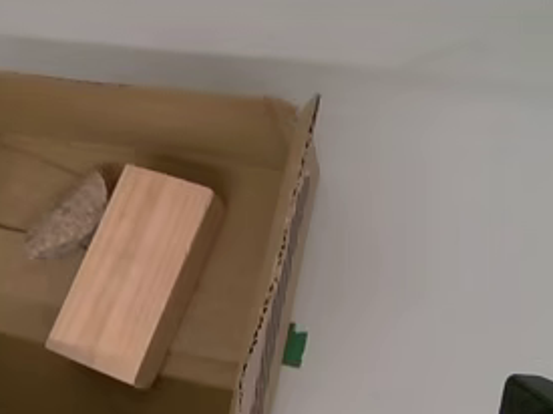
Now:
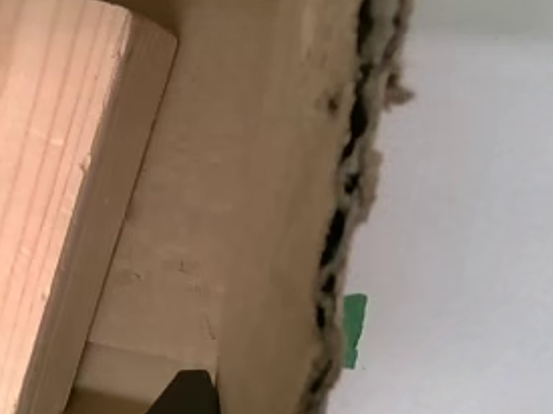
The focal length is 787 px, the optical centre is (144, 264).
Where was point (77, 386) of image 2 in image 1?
[160, 373]
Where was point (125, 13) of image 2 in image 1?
[210, 191]
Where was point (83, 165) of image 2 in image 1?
[185, 253]
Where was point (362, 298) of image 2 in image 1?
[304, 334]
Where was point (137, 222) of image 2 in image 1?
[199, 291]
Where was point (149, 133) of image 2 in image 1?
[209, 250]
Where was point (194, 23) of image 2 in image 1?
[234, 202]
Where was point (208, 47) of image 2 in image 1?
[240, 213]
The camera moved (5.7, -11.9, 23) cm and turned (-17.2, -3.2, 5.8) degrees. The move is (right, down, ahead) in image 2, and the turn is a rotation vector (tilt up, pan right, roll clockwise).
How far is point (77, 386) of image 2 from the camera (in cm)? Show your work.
Same point in image 1: (160, 373)
Lens distortion: small
Corrected for the turn = (160, 373) rotated by (17.2, 3.2, -5.8) degrees = (203, 131)
Parallax in y = 131 - 386 = -255 px
Pixels from centre = 131 - 264 = -133 px
Depth = (focal length * move down - pixels from centre * move ahead) / parallax = (787 * (-11.9) - (-133) * 23) / (-255) = (-9365.3 - (-3059)) / (-255) = -6306.3 / (-255) = 24.7 cm
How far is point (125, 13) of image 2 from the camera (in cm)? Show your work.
Same point in image 1: (210, 191)
Lens distortion: small
Corrected for the turn = (210, 191) rotated by (17.2, 3.2, -5.8) degrees = (241, -72)
Parallax in x = 241 - 125 = 116 px
Pixels from centre = 241 - 144 = 97 px
Depth = (focal length * move right - pixels from centre * move ahead) / parallax = (787 * 5.7 - 97 * 23) / 116 = (4485.9 - 2231) / 116 = 2254.9 / 116 = 19.4 cm
